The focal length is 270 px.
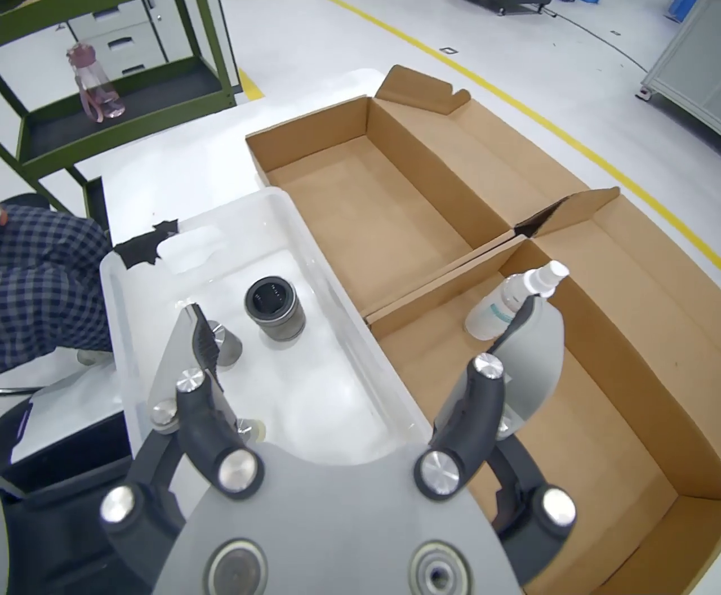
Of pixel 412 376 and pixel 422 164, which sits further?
pixel 422 164

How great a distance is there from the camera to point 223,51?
1519 millimetres

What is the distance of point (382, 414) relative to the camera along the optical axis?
0.281 m

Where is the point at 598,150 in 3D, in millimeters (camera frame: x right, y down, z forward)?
(1498, -814, 1468)

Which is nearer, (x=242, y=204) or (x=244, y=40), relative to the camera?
(x=242, y=204)

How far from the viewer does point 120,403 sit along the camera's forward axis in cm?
50.5

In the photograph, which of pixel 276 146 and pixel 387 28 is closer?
pixel 276 146

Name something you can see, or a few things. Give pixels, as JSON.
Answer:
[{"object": "bearing", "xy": [274, 310]}]

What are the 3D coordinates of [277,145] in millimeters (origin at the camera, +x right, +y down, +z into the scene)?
(-109, -217, 410)

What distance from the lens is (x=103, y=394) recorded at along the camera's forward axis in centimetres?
51.5

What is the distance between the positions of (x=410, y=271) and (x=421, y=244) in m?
0.046

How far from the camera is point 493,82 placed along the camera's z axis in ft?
5.822

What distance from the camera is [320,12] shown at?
7.712ft

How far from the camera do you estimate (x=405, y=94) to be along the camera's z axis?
0.447 m

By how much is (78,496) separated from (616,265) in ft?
3.240

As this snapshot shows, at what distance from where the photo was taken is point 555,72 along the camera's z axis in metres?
1.919

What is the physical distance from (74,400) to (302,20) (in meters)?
3.149

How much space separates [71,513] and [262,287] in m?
0.635
